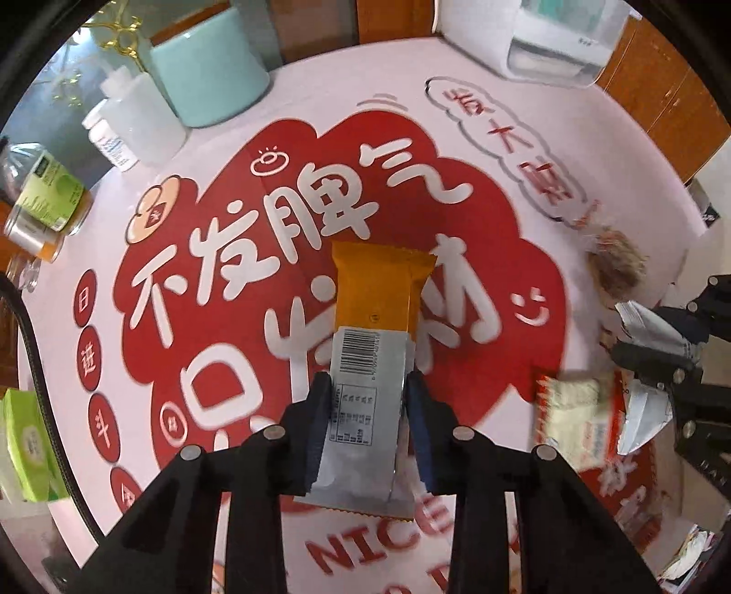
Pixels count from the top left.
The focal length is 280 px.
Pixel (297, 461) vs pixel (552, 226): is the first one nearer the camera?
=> Yep
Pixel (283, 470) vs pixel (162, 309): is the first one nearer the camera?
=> Yep
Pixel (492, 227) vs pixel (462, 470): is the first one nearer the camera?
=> Nope
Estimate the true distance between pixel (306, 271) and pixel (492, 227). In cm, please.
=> Approximately 12.8cm.
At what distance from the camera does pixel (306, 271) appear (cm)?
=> Somewhere near 17.1cm.
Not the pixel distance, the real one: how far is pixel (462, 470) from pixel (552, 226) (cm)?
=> About 19.2cm.
